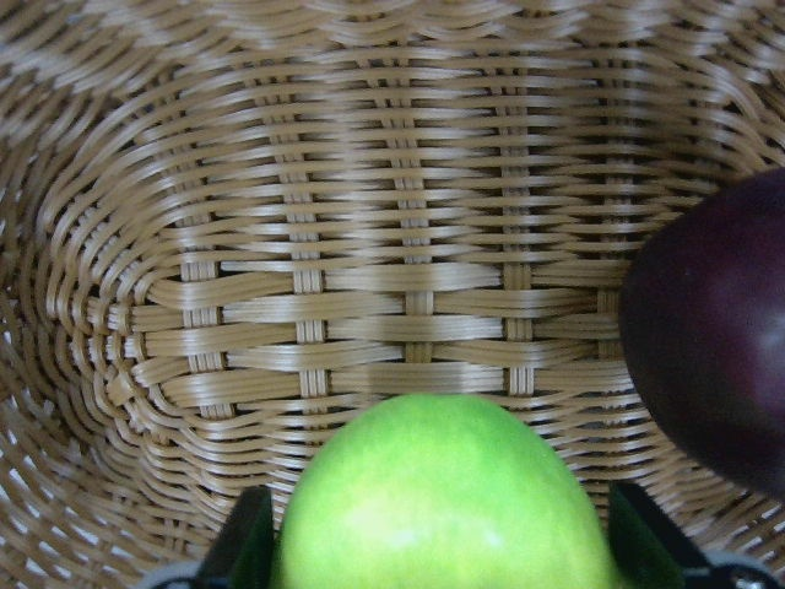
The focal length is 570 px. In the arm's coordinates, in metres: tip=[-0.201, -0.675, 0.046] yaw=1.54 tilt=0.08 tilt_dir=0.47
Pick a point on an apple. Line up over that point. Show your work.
Apple: pixel (434, 491)
Where the gripper would land: (425, 444)
Error right in the image ~ -0.004 m
Error up in the image ~ 0.020 m, ignoring height (the point only appears below the landing spot because of the viewpoint)
Image right, in the arm's axes = (cos(yaw), sin(yaw)) = (cos(1.54), sin(1.54)) = (0.031, 1.000)
Image up, in the arm's axes = (-sin(yaw), cos(yaw)) = (-1.000, 0.031)
Move = error right * image right + error up * image up = -0.004 * (0.031, 1.000) + 0.020 * (-1.000, 0.031) = (-0.020, -0.003) m
New position = tip + move = (-0.201, -0.675) + (-0.020, -0.003) = (-0.221, -0.678) m
Length of the move = sqrt((-0.020)**2 + (-0.003)**2) = 0.02022 m
Lined up already (within 0.02 m)? 0.02022 >= 0.02, so no
